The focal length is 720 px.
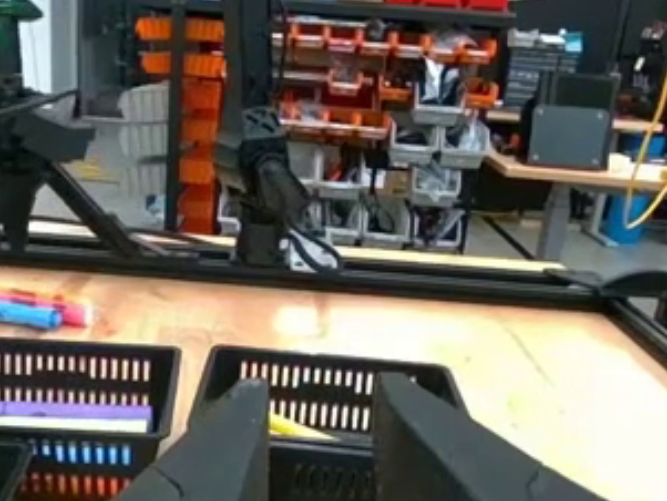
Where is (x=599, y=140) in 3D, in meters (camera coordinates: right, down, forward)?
(0.746, -0.309, 2.168)

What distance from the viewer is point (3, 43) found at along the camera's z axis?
55.7cm

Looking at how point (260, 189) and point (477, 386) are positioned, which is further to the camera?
point (260, 189)

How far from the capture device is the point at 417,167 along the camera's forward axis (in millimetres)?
2261

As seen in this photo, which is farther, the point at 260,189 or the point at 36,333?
the point at 260,189

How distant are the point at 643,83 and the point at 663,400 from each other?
9.006 ft

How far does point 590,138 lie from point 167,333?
1.83 metres

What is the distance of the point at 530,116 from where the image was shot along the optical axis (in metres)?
2.19

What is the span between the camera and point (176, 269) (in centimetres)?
74.3

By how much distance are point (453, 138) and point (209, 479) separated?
88.89 inches

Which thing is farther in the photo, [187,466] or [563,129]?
[563,129]

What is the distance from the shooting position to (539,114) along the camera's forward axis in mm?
2158

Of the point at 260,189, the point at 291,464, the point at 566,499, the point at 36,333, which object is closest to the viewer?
the point at 566,499

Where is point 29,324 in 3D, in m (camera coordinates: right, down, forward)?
(-0.259, 0.063, 0.586)

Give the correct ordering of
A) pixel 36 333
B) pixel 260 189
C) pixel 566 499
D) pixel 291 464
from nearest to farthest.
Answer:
1. pixel 566 499
2. pixel 291 464
3. pixel 36 333
4. pixel 260 189

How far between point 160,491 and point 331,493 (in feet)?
1.01

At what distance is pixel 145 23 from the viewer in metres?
2.40

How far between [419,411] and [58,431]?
0.32 metres

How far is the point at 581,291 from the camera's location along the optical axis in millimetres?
785

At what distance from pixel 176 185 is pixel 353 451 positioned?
2242mm

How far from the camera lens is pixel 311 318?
67.9 centimetres

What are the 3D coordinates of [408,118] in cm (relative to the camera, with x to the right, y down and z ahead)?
(21.5, -39.0, 221.0)

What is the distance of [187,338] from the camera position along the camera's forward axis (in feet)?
1.97
